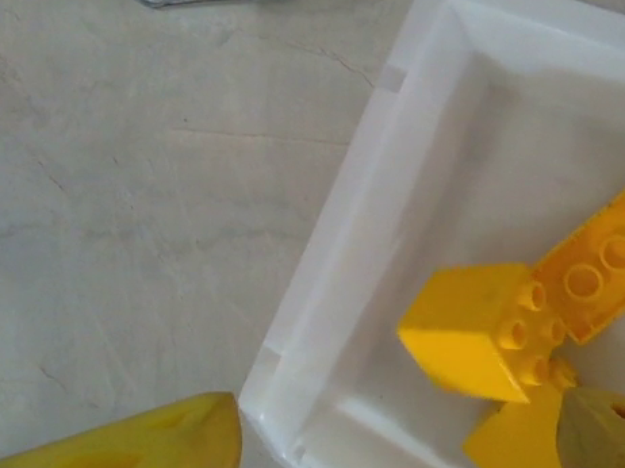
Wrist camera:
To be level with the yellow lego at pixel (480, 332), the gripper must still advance 2.3 inches.
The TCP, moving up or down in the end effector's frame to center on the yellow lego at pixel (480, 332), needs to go 1.0 inches down.
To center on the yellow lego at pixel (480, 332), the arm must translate right.
